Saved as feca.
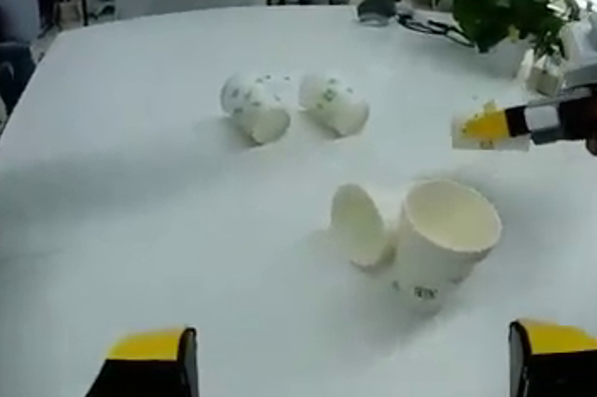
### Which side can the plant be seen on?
right

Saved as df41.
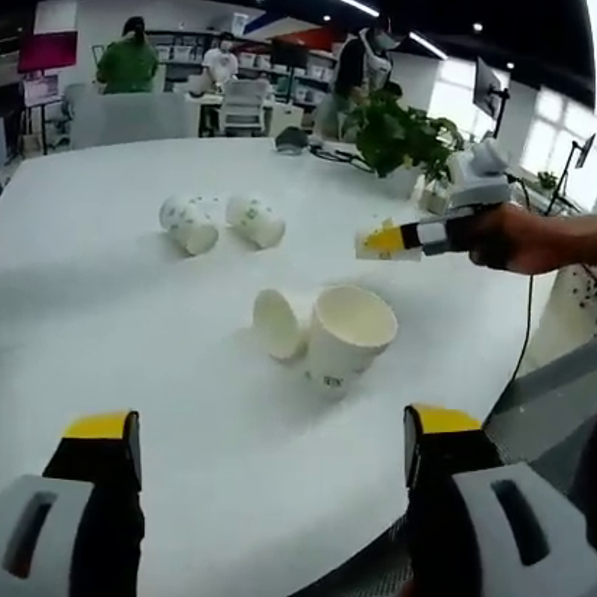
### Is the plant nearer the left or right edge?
right

